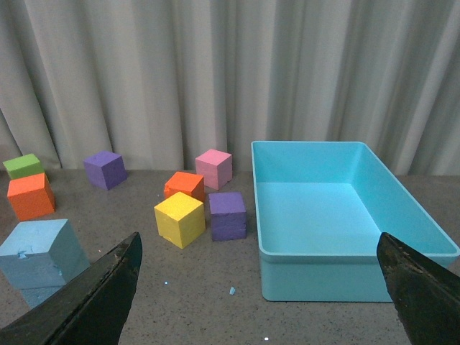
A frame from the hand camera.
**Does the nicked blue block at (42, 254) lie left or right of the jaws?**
Left

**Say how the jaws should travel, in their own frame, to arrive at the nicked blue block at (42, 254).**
21.2 centimetres to the left, 15.8 centimetres down and 14.7 centimetres forward

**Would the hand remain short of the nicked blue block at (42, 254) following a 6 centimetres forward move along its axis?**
Yes

